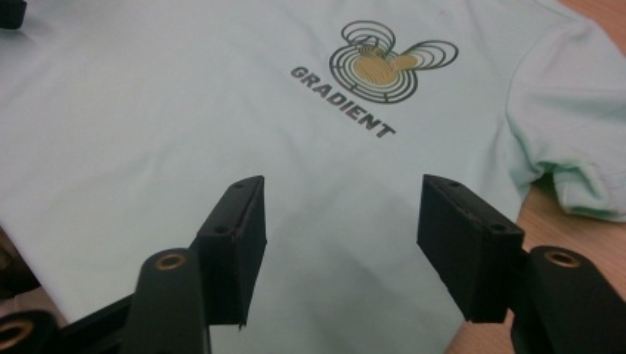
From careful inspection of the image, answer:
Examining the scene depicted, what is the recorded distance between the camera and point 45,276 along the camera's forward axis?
12.6 centimetres

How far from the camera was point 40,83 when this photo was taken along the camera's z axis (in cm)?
17.5

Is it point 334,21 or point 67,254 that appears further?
point 334,21

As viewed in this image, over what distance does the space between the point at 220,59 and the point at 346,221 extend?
121 millimetres

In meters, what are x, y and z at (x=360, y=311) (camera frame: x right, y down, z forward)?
(0.019, 0.053, 0.126)

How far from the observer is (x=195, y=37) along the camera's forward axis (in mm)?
197

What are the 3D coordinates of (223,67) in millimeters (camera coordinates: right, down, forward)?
(-51, -63, 184)

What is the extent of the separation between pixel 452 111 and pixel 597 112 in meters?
0.08

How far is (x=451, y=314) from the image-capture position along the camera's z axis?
4.34 inches

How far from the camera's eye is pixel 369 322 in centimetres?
12.5

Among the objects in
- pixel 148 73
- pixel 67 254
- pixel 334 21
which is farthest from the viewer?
pixel 334 21

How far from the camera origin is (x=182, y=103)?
170 millimetres

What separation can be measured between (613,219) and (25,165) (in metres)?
0.27

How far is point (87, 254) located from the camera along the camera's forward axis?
0.429 feet

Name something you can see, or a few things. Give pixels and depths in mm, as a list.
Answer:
- round logo (384, 65): 189 mm

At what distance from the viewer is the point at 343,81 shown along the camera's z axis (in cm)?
18.1

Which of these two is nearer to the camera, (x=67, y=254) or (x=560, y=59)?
(x=67, y=254)

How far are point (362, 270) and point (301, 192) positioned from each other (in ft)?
0.14
